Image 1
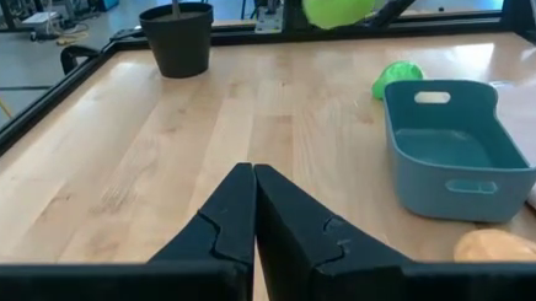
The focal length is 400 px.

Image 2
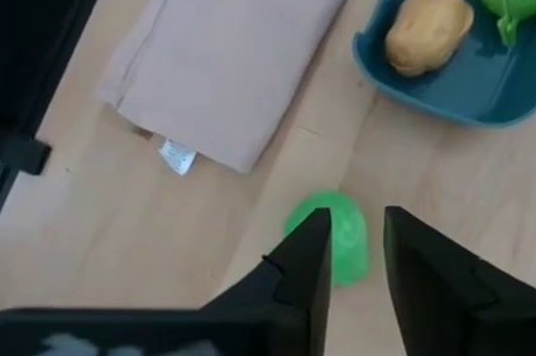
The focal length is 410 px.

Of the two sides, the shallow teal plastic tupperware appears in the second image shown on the right.
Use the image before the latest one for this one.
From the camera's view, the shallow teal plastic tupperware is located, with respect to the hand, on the right.
